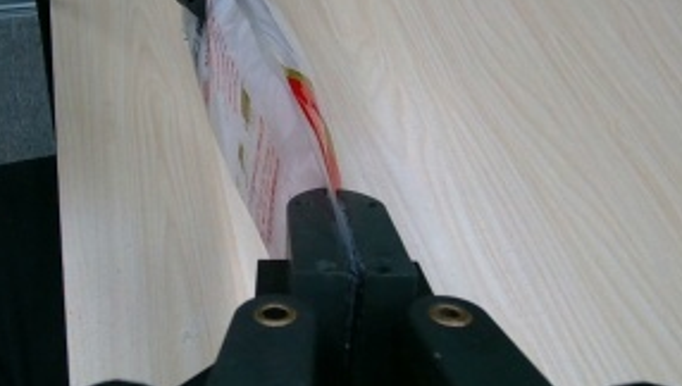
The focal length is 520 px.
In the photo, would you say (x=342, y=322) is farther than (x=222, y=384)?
Yes

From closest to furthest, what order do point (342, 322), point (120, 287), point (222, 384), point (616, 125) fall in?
point (222, 384)
point (342, 322)
point (120, 287)
point (616, 125)

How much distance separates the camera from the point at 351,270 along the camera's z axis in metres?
0.08

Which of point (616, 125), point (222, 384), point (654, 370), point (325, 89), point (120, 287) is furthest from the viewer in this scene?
point (616, 125)

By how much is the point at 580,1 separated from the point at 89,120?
44.7 cm

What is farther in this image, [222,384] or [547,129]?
[547,129]

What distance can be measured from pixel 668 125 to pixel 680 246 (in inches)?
4.40

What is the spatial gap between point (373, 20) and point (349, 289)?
0.41 m

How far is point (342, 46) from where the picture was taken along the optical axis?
1.415ft

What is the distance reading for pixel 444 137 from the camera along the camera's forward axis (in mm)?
400

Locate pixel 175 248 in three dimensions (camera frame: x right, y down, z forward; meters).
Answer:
(-0.105, 0.036, 0.319)

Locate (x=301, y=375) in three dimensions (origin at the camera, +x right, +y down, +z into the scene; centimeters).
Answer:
(-0.5, 2.1, 6.0)

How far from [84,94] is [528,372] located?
1.251 feet

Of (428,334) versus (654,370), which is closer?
(428,334)

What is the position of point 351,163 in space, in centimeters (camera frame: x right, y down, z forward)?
(0.6, -2.1, 37.6)

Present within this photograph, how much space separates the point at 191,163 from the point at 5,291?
17.0cm

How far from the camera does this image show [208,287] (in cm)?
31.0

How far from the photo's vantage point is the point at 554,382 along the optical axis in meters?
0.32

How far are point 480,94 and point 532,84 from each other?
0.05m

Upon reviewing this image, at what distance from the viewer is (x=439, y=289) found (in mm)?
336

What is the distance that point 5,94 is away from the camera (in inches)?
41.16

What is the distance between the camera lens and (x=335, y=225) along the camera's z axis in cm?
9.5

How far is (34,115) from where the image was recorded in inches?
40.62
